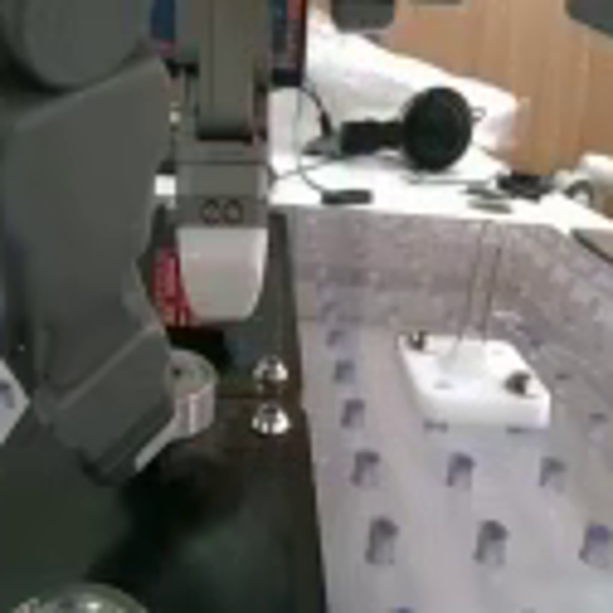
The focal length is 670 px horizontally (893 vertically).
**Is the point at column 508, row 187 or is the point at column 566, row 51 the farther one from the camera?**
I think the point at column 566, row 51.

**Which one is closer to the lens, the point at column 435, row 153 or the point at column 46, row 557, in this image?**
The closer one is the point at column 46, row 557.

**How long would a straight line from the point at column 299, row 51 to the point at column 435, row 153 be, in mm?**
Estimated: 231mm.

**Which is farther out, the point at column 299, row 51 or the point at column 547, row 221?**
The point at column 299, row 51 is more distant.

**Give the 3D distance separating the point at column 566, row 51 and the point at column 338, row 362. [mm]**
Looks like 2532mm.

**Has the point at column 338, row 362 got more than 90mm of space between it and the camera? Return a boolean.**
True

